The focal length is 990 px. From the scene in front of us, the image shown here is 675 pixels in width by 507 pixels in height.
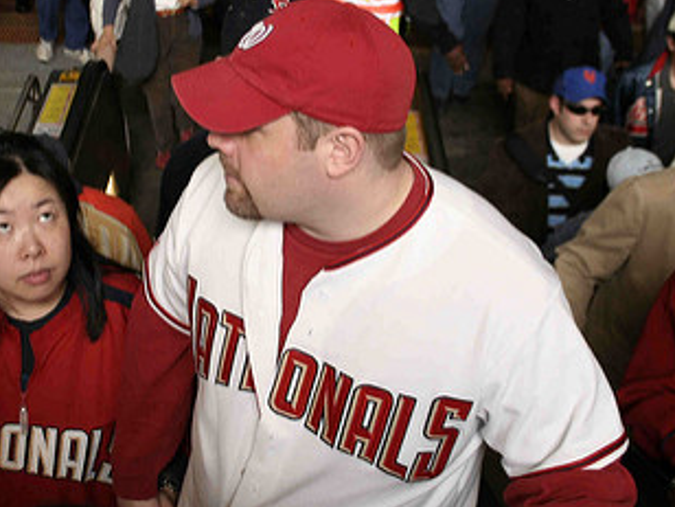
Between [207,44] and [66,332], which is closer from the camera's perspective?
[66,332]

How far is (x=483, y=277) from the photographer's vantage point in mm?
1964

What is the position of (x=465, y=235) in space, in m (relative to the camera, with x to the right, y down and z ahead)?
(0.25, -0.04, 2.00)

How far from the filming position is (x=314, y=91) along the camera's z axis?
1848 mm

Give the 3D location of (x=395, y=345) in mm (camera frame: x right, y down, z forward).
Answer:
(114, 183, 2020)

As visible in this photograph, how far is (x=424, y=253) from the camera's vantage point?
6.55 feet

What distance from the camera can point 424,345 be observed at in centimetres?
200

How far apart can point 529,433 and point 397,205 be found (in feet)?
1.69

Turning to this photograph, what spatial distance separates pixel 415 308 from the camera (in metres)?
1.99

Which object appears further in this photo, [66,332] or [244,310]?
[66,332]

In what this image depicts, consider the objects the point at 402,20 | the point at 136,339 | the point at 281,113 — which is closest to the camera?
the point at 281,113

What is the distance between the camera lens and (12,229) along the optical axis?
2.68m

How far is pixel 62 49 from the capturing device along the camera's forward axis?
28.3ft

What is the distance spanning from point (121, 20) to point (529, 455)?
212 inches

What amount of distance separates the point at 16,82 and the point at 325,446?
22.6 ft

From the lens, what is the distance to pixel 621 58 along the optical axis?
22.8 ft

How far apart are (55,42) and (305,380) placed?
738 centimetres

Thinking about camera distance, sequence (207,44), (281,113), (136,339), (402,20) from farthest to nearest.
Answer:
1. (207,44)
2. (402,20)
3. (136,339)
4. (281,113)

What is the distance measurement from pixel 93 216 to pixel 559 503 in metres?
2.11

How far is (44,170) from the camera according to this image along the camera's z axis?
277 cm

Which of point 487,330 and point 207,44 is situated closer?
point 487,330

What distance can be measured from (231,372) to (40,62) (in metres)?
6.94

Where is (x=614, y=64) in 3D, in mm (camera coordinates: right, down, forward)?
(1967, -1348, 7147)
